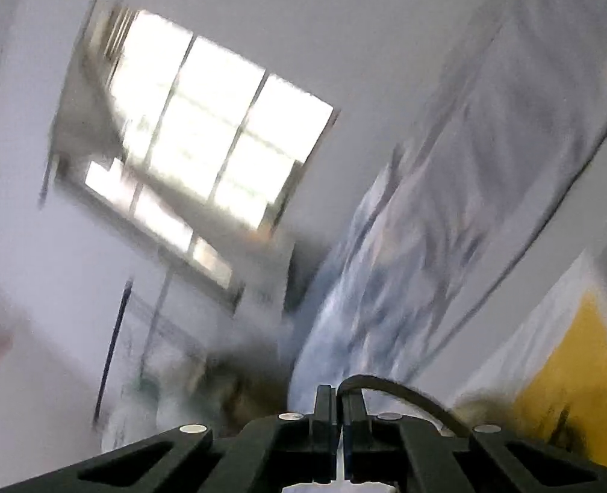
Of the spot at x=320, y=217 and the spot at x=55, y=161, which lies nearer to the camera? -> the spot at x=320, y=217
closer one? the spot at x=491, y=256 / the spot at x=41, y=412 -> the spot at x=491, y=256
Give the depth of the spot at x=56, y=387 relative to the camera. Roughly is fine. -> 2.3 m
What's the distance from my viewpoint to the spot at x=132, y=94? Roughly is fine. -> 1.9 m
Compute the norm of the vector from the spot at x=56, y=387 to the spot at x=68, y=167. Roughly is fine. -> 1.3 m
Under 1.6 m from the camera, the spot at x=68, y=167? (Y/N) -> N
